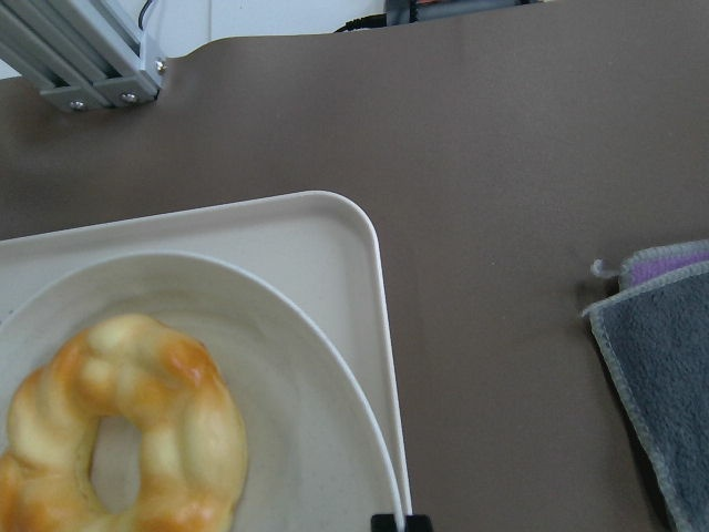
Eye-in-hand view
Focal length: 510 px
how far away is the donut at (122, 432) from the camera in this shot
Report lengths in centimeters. 21.2 centimeters or so.
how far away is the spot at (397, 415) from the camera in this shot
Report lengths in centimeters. 24.8 centimeters or so.
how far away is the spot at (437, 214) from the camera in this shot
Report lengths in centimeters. 27.5 centimeters or so.
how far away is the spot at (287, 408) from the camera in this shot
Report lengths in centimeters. 20.1 centimeters or so.
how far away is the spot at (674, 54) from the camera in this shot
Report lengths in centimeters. 27.6 centimeters or so.
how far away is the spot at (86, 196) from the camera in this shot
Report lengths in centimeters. 31.0 centimeters or so.
